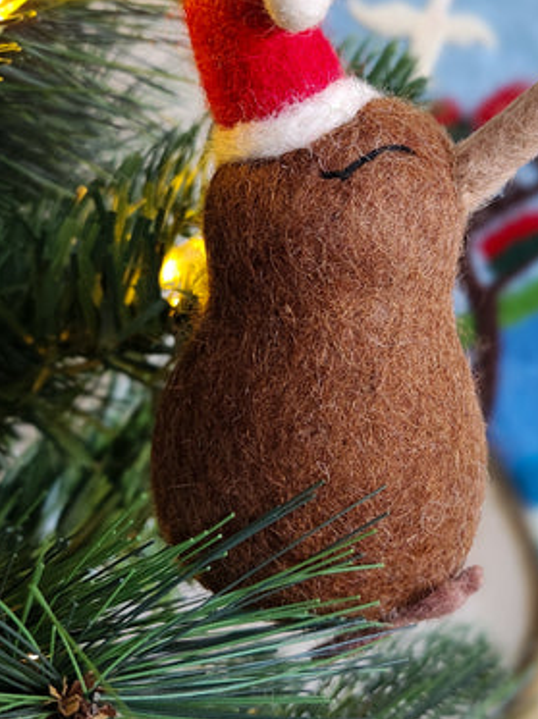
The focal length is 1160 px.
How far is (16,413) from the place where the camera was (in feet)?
1.20

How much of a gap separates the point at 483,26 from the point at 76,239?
1.84 ft

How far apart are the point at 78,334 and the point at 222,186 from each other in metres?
0.11

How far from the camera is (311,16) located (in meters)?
0.25

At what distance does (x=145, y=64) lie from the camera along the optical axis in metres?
0.38

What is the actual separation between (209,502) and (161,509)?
2 centimetres

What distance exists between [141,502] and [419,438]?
0.13 meters

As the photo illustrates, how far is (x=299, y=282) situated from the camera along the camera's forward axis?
26 cm

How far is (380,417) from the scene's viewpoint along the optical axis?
0.84 ft

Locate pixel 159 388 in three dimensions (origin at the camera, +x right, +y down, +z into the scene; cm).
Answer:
(-4, 1, 38)

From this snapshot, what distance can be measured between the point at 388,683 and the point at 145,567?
0.18m

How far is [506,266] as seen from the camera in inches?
33.1

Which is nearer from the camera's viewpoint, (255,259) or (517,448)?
(255,259)

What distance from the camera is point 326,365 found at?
25 centimetres

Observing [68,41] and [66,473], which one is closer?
[68,41]

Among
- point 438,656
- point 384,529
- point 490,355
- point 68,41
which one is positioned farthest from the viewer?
point 490,355

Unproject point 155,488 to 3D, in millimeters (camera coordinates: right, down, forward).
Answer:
(-27, 30, 278)

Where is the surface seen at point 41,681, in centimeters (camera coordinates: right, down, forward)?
(-4, 6, 23)

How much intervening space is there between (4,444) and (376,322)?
0.17 meters

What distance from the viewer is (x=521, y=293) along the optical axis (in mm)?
840

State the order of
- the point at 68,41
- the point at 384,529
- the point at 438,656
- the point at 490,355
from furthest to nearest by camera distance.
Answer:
the point at 490,355, the point at 438,656, the point at 68,41, the point at 384,529

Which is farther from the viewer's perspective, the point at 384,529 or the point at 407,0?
the point at 407,0

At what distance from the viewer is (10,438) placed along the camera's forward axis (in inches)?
15.6
